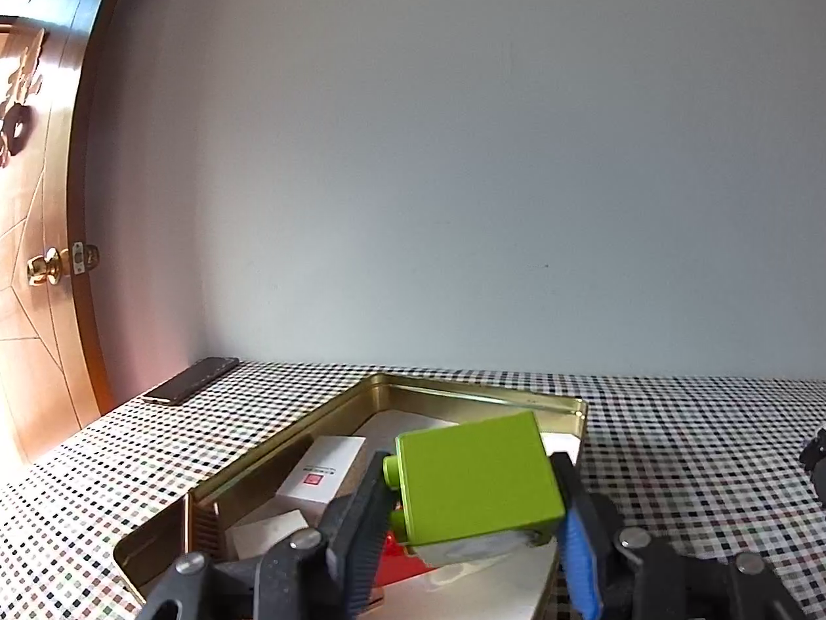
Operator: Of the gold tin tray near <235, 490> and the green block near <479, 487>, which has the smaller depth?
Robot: The green block, by the look of it.
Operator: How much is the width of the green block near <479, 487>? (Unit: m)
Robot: The green block near <479, 487>: about 0.043 metres.
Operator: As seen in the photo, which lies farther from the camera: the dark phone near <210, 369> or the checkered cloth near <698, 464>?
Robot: The dark phone is more distant.
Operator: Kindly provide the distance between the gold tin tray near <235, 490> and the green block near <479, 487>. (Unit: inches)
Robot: I get 7.2 inches.
